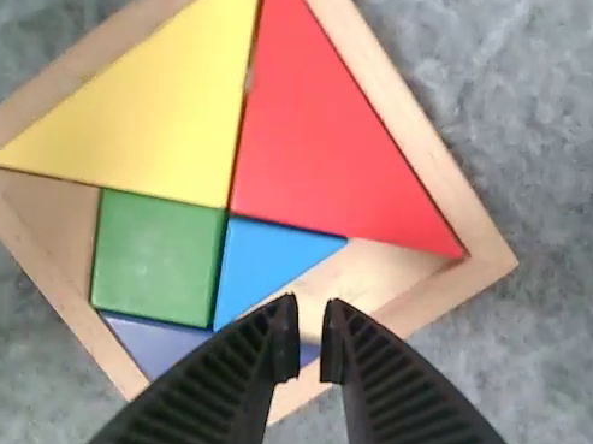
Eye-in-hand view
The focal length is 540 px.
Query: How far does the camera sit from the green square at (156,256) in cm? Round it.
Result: Around 16 cm.
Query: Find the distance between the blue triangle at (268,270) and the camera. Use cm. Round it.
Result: Around 16 cm.
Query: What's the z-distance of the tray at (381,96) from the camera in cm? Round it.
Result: Around 15 cm.
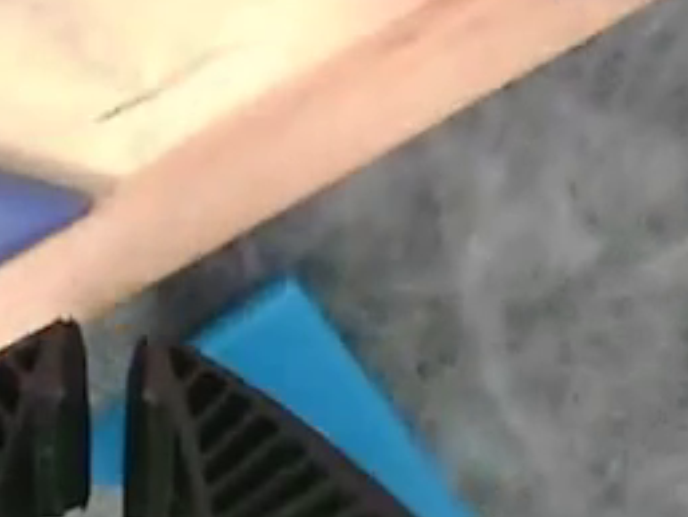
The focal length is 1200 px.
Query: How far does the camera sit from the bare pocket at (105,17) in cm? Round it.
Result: Around 12 cm.
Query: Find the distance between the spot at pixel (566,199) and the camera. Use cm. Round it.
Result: Around 14 cm.
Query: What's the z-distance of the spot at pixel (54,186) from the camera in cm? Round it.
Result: Around 13 cm.
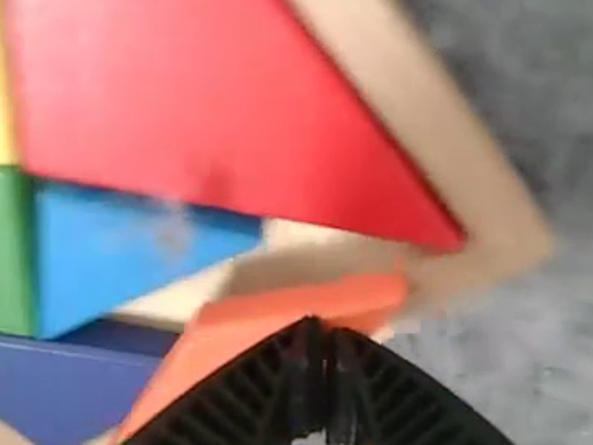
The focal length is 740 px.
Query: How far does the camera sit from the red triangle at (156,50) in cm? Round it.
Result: Around 11 cm.
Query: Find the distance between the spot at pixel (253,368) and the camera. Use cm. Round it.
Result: Around 12 cm.
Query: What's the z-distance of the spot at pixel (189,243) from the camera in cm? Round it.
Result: Around 13 cm.
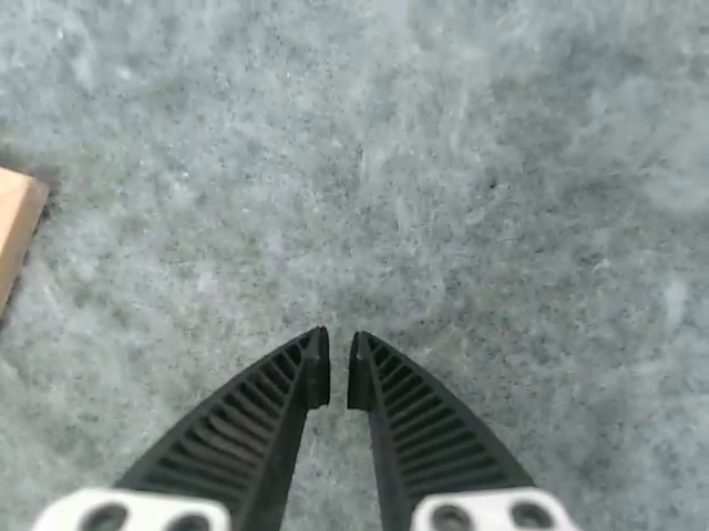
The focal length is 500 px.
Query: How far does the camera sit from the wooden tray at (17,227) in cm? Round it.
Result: Around 14 cm.
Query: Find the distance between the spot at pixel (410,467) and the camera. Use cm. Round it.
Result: Around 9 cm.
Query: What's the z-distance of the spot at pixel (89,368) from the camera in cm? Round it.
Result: Around 14 cm.
